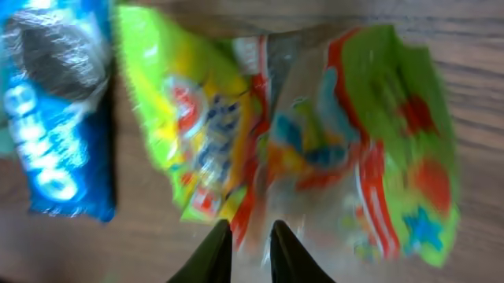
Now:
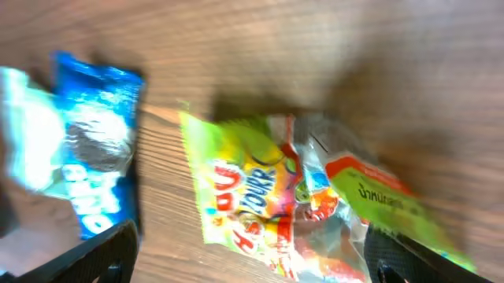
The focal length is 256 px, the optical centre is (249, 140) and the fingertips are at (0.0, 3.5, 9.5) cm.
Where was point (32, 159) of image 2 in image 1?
out of view
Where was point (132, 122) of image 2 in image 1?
[107, 27]
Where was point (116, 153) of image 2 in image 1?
[82, 72]
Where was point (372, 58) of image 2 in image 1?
out of view
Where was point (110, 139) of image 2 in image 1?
[73, 48]
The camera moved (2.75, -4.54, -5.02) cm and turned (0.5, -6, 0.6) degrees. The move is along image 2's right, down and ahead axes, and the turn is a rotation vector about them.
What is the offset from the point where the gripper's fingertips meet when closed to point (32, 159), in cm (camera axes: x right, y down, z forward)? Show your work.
Same point in image 1: out of view, so can't triangulate
Estimated depth ≈ 22.7 cm
Right of the camera ≈ -19.5 cm
Down from the camera ≈ 1.8 cm
From the fingertips = (right, down, depth) - fingertips = (-19.5, 1.8, 22.7) - (0.0, 3.5, 9.5) = (-19.5, -1.7, 13.2) cm
Would the fingertips close on that exact spot? no
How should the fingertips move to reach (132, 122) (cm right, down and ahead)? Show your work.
Same point in image 1: (107, 27)
Lens distortion: small
Corrected for the turn = (107, 27) rotated by (-0.5, 6, -0.6) degrees = (140, 36)
Disparity in y = 36 - 122 = -86 px
Pixels from centre = 36 - 140 = -104 px
Depth = (focal length * move down - pixels from centre * move ahead) / disparity = (256 * (-4.54) - (-104) * (-5.02)) / (-86) = (-1162.24 - 522.08) / (-86) = -1684.32 / (-86) = 19.6 cm
Right of the camera = (x - centre x) * depth / focal length = (132 - 249) * 19.6 / 256 = -9.0 cm
Down from the camera = (y - centre y) * depth / focal length = (122 - 140) * 19.6 / 256 = -1.4 cm
From the fingertips = (right, down, depth) - fingertips = (-9.0, -1.4, 19.6) - (0.0, 3.5, 9.5) = (-9.0, -4.9, 10.1) cm
Would the fingertips close on that exact spot? no
